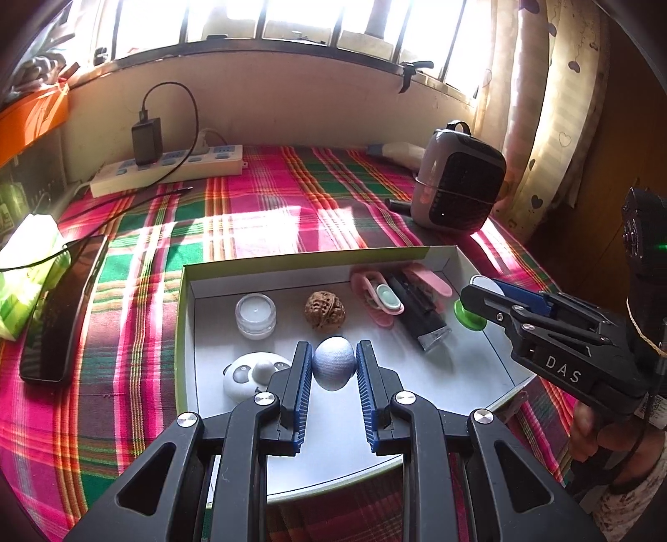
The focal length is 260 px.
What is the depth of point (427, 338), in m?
0.17
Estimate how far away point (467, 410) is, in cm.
15.3
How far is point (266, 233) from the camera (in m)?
0.24
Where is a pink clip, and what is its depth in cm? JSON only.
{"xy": [374, 299], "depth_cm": 18.8}
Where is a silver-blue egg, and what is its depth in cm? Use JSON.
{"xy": [334, 362], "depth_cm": 10.7}
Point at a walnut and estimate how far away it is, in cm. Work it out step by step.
Position in the image: (324, 310)
Edge pixels: (318, 291), (330, 330)
Size in the image = sqrt((330 - 318)^2 + (330 - 291)^2) = 41 px
Physical size: about 2.8 cm
Depth = focal length * physical size / size in the image = 260 * 2.8 / 41 = 17.8 cm
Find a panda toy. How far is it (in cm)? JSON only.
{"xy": [245, 375], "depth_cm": 12.5}
